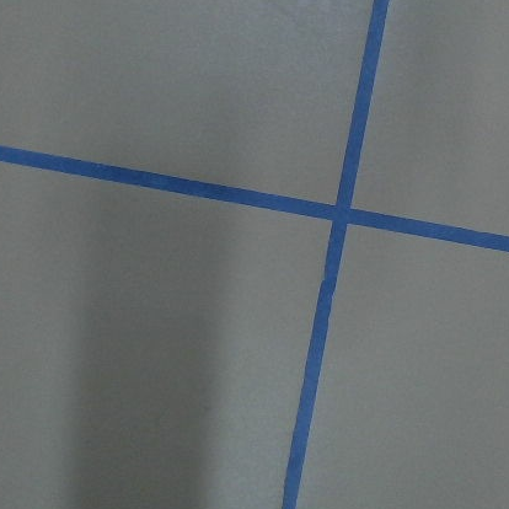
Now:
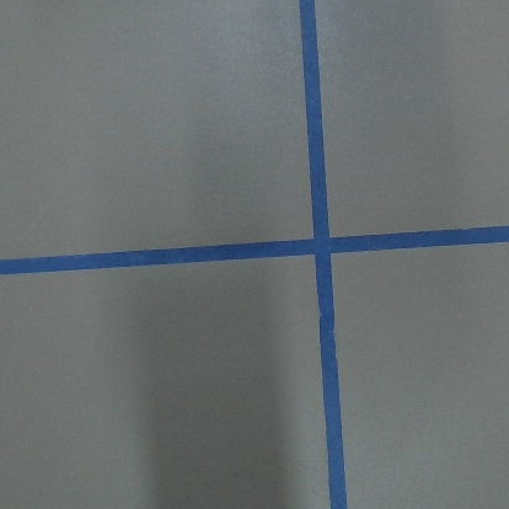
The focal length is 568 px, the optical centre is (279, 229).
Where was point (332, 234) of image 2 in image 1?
[353, 205]
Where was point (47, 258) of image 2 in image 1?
[67, 160]
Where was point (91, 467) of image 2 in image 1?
[68, 372]
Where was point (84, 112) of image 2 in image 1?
[137, 22]
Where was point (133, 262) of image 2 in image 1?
[153, 185]
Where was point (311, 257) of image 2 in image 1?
[329, 222]
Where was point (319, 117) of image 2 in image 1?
[368, 90]
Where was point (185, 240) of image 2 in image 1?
[210, 176]
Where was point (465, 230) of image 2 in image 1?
[476, 233]
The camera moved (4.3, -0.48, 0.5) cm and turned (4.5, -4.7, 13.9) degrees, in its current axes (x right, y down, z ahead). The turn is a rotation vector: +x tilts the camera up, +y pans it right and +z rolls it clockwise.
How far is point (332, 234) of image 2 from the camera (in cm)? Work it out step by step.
In image 1: (353, 205)
Lens distortion: small
Corrected for the turn = (353, 205) rotated by (-4.5, 4.7, -13.9) degrees = (398, 226)
Shift in x = 398 - 332 = 66 px
Pixels from centre = 398 - 279 = 119 px
Depth = (focal length * move right - pixels from centre * move ahead) / shift = (568 * 4.3 - 119 * 0.5) / 66 = (2442.4 - 59.5) / 66 = 2382.9 / 66 = 36.1 cm
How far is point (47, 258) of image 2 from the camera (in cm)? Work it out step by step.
In image 1: (67, 160)
Lens distortion: small
Corrected for the turn = (67, 160) rotated by (-4.5, 4.7, -13.9) degrees = (114, 251)
Shift in x = 114 - 47 = 67 px
Pixels from centre = 114 - 279 = -165 px
Depth = (focal length * move right - pixels from centre * move ahead) / shift = (568 * 4.3 - (-165) * 0.5) / 67 = (2442.4 - (-82.5)) / 67 = 2524.9 / 67 = 37.7 cm
